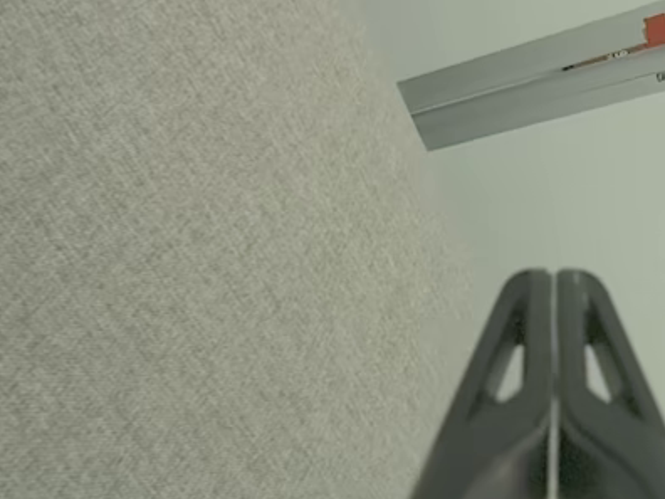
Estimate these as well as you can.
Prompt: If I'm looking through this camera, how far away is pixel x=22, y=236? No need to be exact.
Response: approx. 199 mm

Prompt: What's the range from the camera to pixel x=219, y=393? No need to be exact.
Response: approx. 238 mm

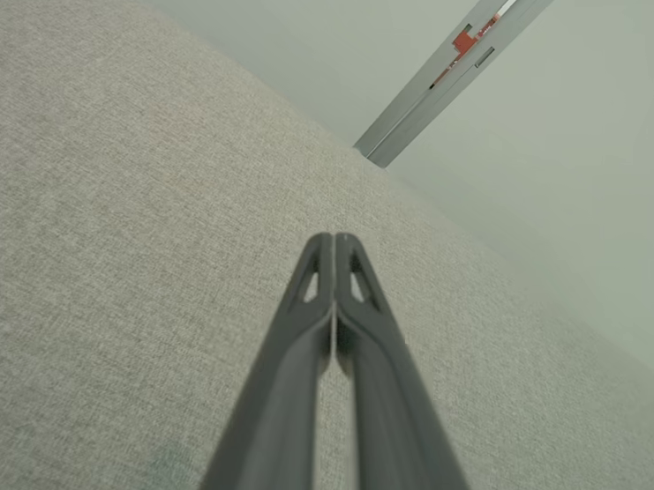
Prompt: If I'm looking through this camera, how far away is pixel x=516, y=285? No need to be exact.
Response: approx. 460 mm

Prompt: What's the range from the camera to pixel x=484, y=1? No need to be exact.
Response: approx. 594 mm

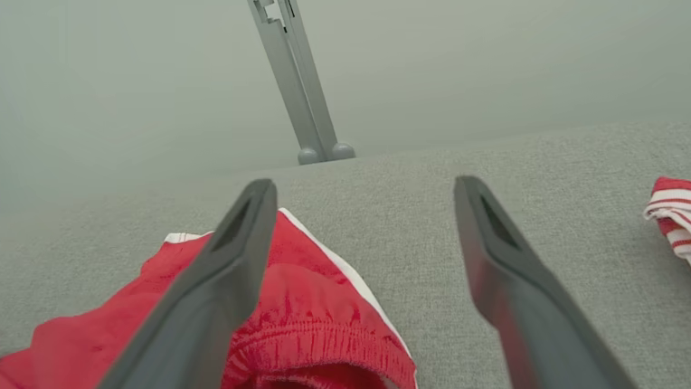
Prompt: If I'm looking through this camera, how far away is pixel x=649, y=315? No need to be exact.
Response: approx. 226 mm

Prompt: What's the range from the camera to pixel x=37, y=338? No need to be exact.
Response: approx. 259 mm

